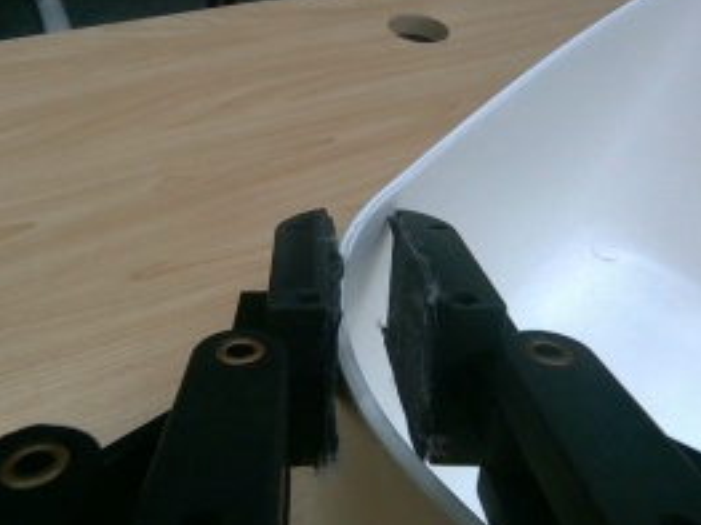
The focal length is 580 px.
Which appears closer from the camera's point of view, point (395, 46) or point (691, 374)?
point (691, 374)

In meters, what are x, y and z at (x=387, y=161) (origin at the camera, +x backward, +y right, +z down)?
(-0.348, 0.022, -0.061)

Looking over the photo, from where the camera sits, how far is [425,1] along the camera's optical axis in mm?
507

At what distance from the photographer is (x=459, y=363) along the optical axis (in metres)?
0.080

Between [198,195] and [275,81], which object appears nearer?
[198,195]

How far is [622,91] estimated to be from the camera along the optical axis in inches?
9.30

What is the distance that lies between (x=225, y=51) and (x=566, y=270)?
283mm

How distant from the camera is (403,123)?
376mm

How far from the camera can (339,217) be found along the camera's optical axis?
31.0 centimetres

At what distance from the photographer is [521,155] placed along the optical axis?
0.653ft

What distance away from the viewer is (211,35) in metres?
0.426

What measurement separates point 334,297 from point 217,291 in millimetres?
192

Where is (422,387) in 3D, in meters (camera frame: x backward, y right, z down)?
(-0.084, 0.010, 0.018)

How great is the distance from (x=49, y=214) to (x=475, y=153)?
22.2cm

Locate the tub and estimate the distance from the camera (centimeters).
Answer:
(678, 123), 25.4 centimeters

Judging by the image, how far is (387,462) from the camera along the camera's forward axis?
3.20 inches

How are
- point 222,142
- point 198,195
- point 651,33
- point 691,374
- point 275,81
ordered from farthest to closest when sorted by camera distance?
point 275,81, point 222,142, point 198,195, point 691,374, point 651,33

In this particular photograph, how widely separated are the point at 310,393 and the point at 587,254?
0.237 metres
